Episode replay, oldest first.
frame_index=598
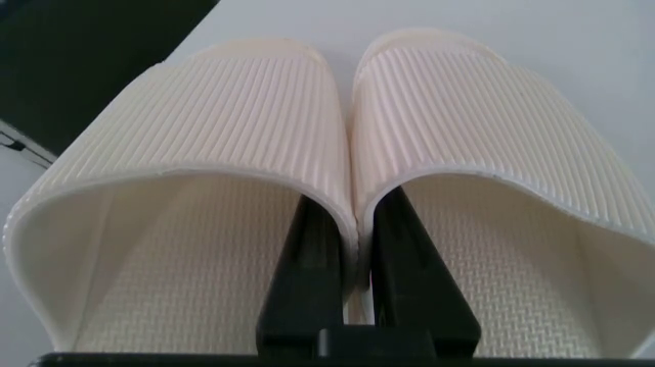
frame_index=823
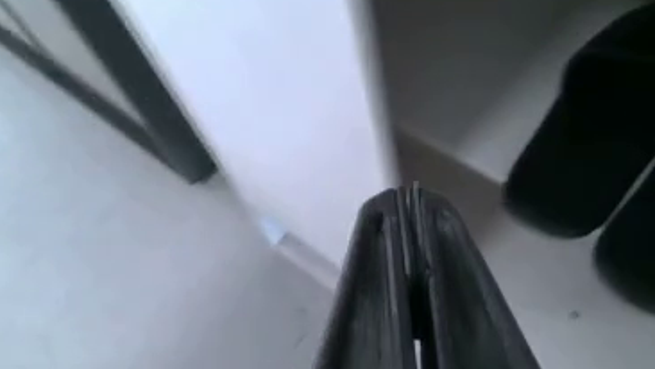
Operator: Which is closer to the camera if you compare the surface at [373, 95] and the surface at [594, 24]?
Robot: The surface at [373, 95]
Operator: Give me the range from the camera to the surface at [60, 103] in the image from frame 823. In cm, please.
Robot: 118.2 cm
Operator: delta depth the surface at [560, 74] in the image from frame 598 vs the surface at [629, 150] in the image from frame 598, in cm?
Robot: 3.5 cm
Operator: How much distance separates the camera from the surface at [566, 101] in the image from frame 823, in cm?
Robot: 44.2 cm
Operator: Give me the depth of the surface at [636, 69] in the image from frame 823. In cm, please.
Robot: 43.0 cm
